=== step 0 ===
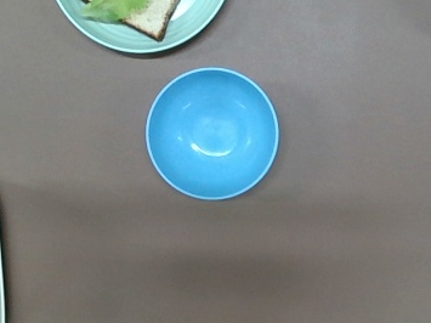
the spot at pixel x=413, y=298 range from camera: 21 in.
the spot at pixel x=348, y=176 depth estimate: 21 in.
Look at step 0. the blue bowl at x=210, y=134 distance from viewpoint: 21 in.
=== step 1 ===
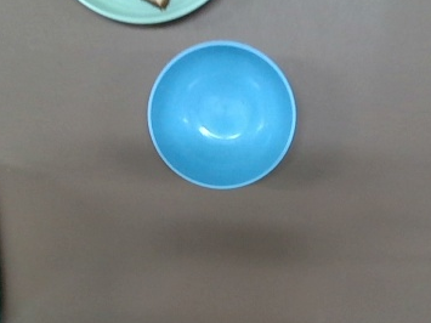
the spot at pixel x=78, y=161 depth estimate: 20 in.
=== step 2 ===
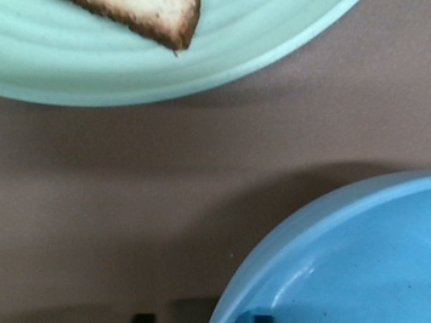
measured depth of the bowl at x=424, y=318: 6 in.
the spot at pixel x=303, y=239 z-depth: 4 in.
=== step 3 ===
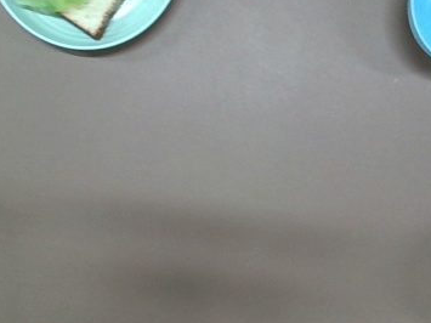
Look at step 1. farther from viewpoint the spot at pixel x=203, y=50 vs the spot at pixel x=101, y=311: The spot at pixel x=101, y=311.
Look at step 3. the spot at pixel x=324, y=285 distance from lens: 20 in.
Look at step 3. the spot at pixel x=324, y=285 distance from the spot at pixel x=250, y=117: 8 in.
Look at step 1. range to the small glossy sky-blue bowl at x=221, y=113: 19 in.
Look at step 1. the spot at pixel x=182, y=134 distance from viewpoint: 18 in.
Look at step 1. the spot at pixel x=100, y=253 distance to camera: 21 in.
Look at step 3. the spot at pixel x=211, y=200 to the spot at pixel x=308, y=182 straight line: 4 in.
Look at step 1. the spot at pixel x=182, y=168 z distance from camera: 18 in.
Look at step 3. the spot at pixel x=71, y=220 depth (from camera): 21 in.
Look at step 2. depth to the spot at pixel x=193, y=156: 6 in.
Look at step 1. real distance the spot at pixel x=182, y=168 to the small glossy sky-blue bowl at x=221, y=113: 3 in.
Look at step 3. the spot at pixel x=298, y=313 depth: 21 in.
